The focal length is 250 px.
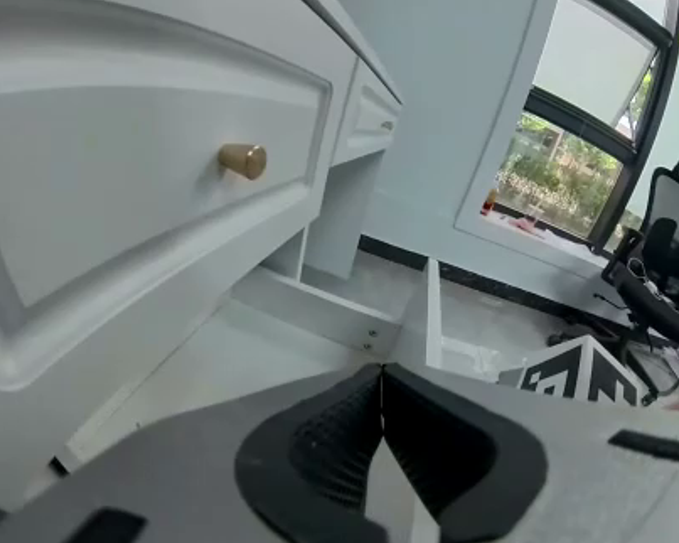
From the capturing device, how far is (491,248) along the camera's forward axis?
1137mm

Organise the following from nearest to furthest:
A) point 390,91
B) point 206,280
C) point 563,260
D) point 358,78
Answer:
point 206,280
point 358,78
point 390,91
point 563,260

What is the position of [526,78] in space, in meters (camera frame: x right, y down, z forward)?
(0.777, -0.810, 0.716)

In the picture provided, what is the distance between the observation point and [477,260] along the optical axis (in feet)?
3.908

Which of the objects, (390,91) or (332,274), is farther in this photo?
(332,274)

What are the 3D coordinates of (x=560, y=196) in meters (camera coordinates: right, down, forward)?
(1.314, -0.424, 1.144)

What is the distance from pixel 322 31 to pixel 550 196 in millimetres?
1640

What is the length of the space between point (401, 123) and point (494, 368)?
3.608ft

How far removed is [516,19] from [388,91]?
923 millimetres

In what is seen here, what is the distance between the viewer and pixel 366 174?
0.856 metres

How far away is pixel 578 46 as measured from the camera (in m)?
0.697

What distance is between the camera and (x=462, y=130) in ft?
3.016

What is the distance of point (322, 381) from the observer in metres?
0.095

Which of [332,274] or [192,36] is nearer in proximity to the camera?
[192,36]

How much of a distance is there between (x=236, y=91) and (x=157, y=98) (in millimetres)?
51

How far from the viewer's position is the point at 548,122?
96.3cm

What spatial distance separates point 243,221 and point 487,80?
1.180 metres

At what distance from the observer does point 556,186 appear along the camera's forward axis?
112.4 cm

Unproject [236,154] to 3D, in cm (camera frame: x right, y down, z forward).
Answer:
(-5.7, -6.1, 12.5)

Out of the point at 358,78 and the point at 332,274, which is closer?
the point at 358,78

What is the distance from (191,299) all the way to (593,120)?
181.7 cm

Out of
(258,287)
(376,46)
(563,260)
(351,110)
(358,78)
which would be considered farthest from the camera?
(563,260)

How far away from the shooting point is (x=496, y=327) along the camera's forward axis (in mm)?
1056
